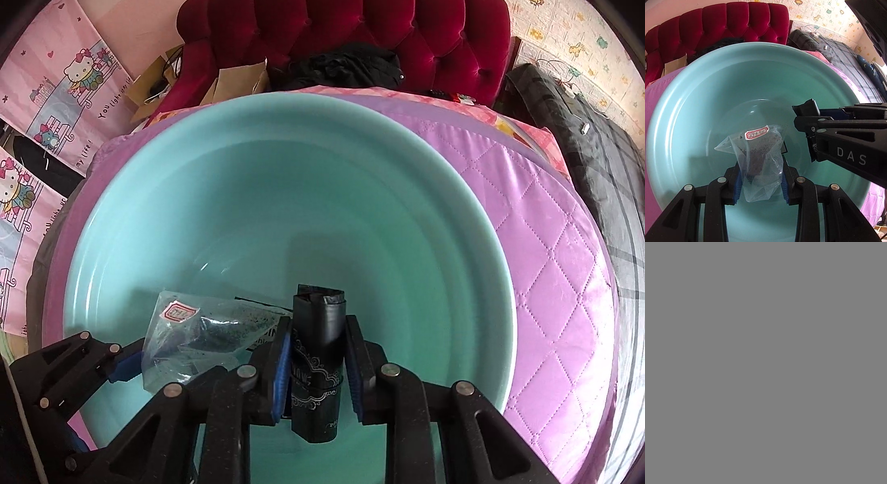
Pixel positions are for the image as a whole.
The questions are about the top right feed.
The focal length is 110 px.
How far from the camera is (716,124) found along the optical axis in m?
0.165

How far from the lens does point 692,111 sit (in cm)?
12.7

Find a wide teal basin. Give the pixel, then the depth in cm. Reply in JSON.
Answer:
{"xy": [688, 104], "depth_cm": 12.0}

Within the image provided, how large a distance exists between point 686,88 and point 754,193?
14.1cm

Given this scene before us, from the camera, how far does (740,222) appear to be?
9.1cm

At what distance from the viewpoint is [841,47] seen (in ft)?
3.473

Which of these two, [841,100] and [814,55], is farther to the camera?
[814,55]

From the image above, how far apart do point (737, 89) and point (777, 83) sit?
0.221ft

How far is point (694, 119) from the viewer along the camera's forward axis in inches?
5.21

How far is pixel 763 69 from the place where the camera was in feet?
0.555

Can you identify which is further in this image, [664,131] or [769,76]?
[769,76]

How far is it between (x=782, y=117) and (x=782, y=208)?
14.9 centimetres

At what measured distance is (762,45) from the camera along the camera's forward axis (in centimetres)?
14.8

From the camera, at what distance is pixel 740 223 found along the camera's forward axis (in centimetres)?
8.7

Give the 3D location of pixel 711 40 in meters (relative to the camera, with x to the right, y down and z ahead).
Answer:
(-0.397, -0.620, 0.631)

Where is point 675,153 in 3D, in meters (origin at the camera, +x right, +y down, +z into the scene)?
(-0.099, 0.033, 0.093)

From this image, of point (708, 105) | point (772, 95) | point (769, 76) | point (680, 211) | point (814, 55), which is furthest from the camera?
point (814, 55)

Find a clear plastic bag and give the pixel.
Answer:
[761,149]

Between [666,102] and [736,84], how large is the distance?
10.7 centimetres
